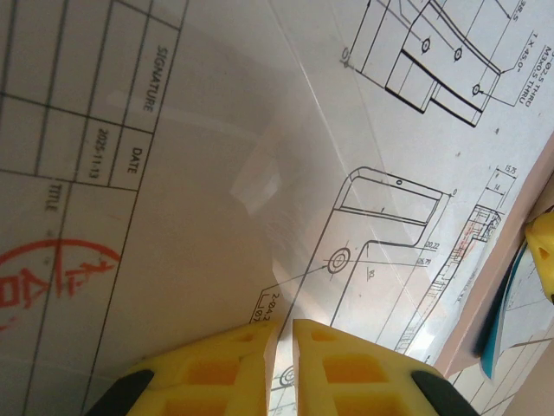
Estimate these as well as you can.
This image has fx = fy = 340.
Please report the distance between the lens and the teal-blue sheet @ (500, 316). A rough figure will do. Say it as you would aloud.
two hundred two millimetres
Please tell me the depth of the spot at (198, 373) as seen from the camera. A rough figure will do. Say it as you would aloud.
seventy millimetres
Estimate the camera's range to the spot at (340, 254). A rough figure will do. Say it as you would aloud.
ninety-five millimetres
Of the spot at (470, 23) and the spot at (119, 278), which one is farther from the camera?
the spot at (470, 23)
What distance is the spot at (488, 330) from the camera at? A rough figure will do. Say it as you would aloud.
two hundred eight millimetres
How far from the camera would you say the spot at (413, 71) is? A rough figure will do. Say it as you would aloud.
eighty-three millimetres
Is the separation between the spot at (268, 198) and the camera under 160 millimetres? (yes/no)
yes
